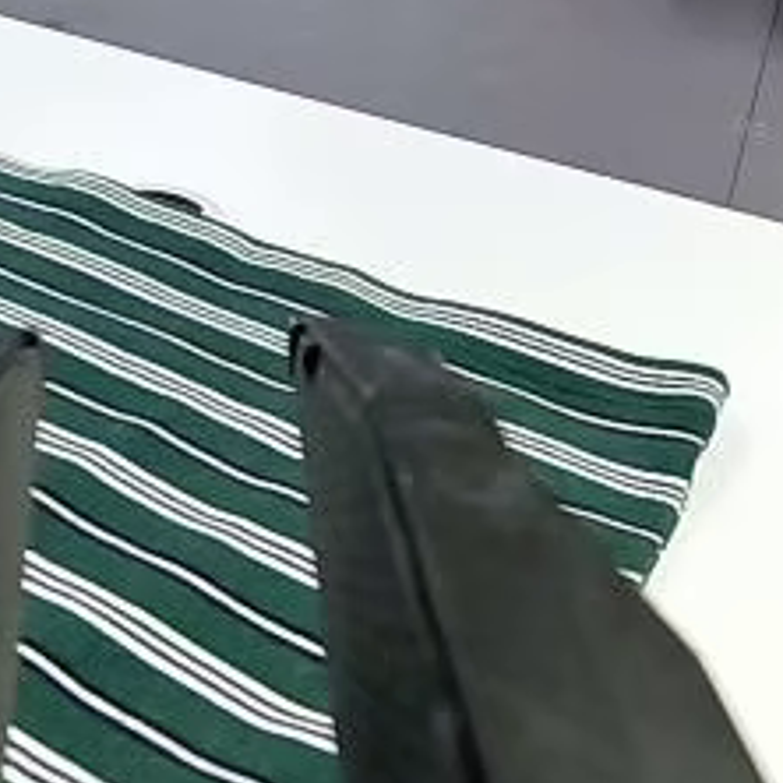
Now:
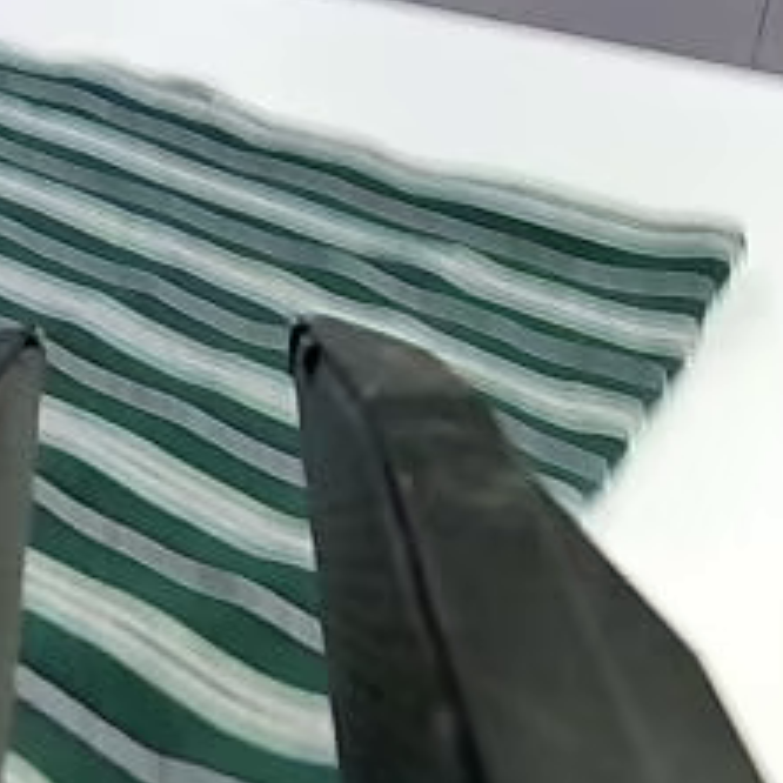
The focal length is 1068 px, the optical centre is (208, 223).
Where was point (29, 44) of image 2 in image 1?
[21, 153]
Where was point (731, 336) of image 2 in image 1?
[715, 486]
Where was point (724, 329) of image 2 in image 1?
[709, 482]
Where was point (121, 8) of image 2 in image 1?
[118, 116]
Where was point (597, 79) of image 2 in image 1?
[582, 209]
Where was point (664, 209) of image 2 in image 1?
[644, 354]
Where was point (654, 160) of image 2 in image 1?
[635, 299]
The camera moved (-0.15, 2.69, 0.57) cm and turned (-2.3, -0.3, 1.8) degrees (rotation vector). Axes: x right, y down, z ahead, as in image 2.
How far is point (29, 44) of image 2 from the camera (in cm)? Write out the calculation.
Same point in image 1: (21, 153)
Lens distortion: small
Without the rotation = (21, 153) rotated by (2.3, 0.3, -1.8) degrees = (23, 116)
Disparity in y = 116 - 44 = 72 px
Pixels from centre = 116 - 223 = -107 px
Depth = (focal length * move down - pixels from centre * move ahead) / disparity = (1068 * 2.69 - (-107) * 0.57) / 72 = (2872.92 - (-60.99)) / 72 = 2933.91 / 72 = 40.7 cm
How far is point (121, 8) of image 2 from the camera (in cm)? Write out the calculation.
Same point in image 1: (118, 116)
Lens distortion: small
Without the rotation = (118, 116) rotated by (2.3, 0.3, -1.8) degrees = (119, 75)
Disparity in y = 75 - 8 = 67 px
Pixels from centre = 75 - 223 = -148 px
Depth = (focal length * move down - pixels from centre * move ahead) / disparity = (1068 * 2.69 - (-148) * 0.57) / 67 = (2872.92 - (-84.36)) / 67 = 2957.28 / 67 = 44.1 cm
